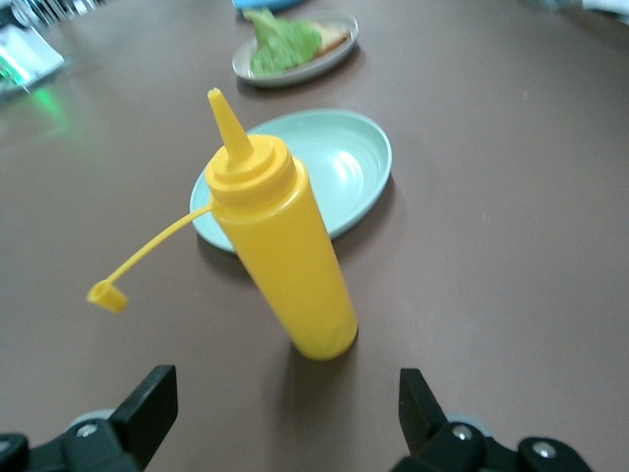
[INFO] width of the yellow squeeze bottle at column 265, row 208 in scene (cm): 4.2
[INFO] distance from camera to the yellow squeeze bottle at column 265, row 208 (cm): 15.6
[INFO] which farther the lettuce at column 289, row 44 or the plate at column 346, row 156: lettuce
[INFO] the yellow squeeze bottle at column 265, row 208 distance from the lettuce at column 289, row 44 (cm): 46.2
